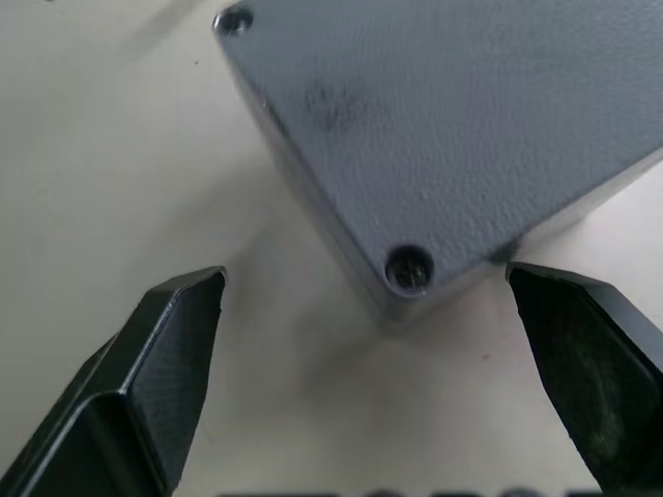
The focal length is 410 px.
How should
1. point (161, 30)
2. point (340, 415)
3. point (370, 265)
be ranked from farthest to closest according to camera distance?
point (161, 30) → point (340, 415) → point (370, 265)

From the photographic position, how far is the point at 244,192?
0.130 metres

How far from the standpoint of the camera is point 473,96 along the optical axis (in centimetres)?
7.7

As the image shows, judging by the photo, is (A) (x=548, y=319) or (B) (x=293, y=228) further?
(B) (x=293, y=228)

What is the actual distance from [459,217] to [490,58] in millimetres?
34

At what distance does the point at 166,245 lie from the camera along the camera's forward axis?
0.126 metres

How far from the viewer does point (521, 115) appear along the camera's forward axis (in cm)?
7.4

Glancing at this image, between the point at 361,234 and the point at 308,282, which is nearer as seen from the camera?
the point at 361,234

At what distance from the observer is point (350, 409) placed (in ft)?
0.341

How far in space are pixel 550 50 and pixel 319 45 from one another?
1.79 inches

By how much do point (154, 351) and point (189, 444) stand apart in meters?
0.024

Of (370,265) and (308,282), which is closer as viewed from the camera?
(370,265)

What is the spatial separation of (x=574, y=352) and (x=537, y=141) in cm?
4.0

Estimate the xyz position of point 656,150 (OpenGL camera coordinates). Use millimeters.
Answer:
(57, 17, -70)

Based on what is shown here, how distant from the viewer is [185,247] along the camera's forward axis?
125mm

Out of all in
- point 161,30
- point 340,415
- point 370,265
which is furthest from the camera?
point 161,30

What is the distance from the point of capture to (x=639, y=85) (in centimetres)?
7.3

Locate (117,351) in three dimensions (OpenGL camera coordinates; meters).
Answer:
(-0.033, -0.017, -0.062)

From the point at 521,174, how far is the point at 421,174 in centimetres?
1.8

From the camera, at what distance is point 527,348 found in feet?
0.323

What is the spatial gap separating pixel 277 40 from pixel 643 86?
0.233 ft

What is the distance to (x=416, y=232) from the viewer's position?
0.230 feet

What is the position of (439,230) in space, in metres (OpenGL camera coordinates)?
(0.019, 0.003, -0.070)
